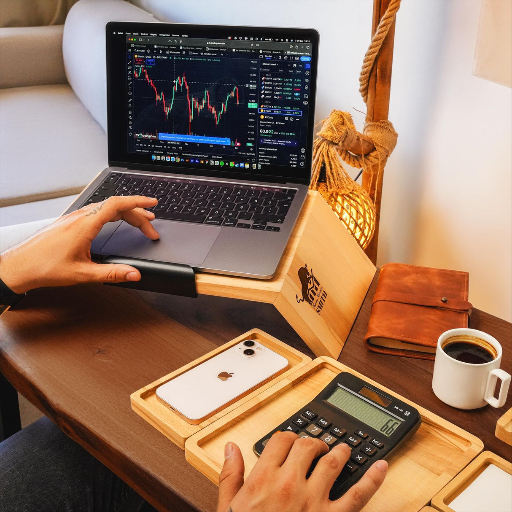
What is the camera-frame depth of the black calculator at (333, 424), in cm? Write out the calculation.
Edges: (253, 450), (420, 418)
Real size parallel to the image plane ≈ 19.6 cm
Apparent size = sqrt((420 - 253)^2 + (450 - 418)^2) = 170 px
Focal length ≈ 550 px
Distance from the camera = focal length * real size / apparent size = 550 * 19.6 / 170 = 63.4 cm
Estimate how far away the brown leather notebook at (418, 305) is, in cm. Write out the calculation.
Edges: (371, 306), (469, 319)
Real size parallel to the image plane ≈ 14.5 cm
Apparent size = sqrt((469 - 371)^2 + (319 - 306)^2) = 99 px
Distance from the camera = focal length * real size / apparent size = 550 * 14.5 / 99 = 80.6 cm
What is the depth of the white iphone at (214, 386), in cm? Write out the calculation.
Edges: (171, 409), (275, 351)
Real size parallel to the image plane ≈ 15.7 cm
Apparent size = sqrt((275 - 171)^2 + (409 - 351)^2) = 119 px
Distance from the camera = focal length * real size / apparent size = 550 * 15.7 / 119 = 72.6 cm
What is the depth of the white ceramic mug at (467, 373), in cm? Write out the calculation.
Edges: (470, 328), (470, 409)
Real size parallel to the image plane ≈ 10.0 cm
Apparent size = 409 - 328 = 81 px
Distance from the camera = focal length * real size / apparent size = 550 * 10.0 / 81 = 67.9 cm
